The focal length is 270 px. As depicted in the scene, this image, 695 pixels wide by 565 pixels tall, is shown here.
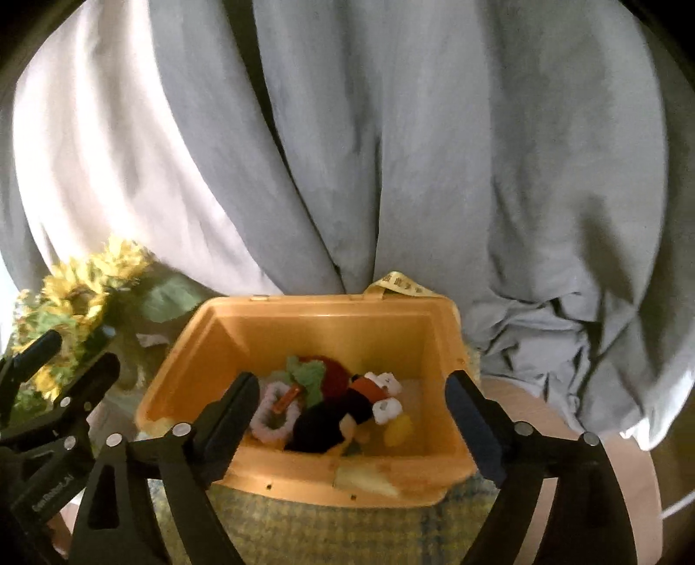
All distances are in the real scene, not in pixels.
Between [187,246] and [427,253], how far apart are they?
310 mm

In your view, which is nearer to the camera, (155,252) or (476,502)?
(476,502)

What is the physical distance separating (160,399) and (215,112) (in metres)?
0.27

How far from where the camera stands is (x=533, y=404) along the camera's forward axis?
30.1 centimetres

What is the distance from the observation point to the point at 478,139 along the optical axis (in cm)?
17.3

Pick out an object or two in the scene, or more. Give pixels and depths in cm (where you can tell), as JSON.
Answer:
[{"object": "orange bin", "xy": [330, 322], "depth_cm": 29.8}, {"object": "black plush", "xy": [330, 420], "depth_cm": 22.8}, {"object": "pink fluffy ring", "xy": [276, 413]}]

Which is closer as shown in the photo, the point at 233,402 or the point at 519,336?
the point at 233,402

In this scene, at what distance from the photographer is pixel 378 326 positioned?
296 millimetres

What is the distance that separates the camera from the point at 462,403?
0.09 metres

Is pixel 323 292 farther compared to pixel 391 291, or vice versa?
pixel 323 292

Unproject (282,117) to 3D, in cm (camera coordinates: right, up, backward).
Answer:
(-6.1, 15.9, -19.0)

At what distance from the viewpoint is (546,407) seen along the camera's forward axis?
292 mm

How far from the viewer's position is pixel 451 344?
230 mm

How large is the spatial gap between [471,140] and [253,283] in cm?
34.8

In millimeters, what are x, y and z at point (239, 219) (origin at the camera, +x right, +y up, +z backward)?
(-119, 85, -259)

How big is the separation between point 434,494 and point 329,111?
378 millimetres

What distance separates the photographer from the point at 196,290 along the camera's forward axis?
0.33 m

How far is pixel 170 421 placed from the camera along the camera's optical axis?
0.15 m
